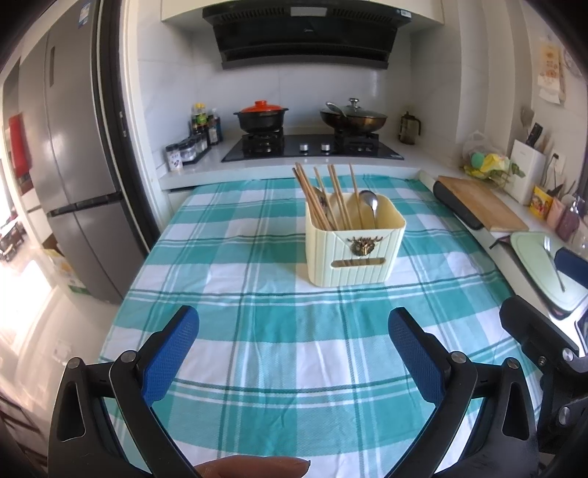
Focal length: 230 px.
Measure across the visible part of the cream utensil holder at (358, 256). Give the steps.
Physical size ≈ 17.4 cm
Edges: (352, 193), (359, 284)
Size in the image = √((359 - 352)² + (284 - 193)²) = 91 px
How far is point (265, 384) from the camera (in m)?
0.27
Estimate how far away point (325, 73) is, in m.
0.99
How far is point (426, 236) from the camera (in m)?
0.51
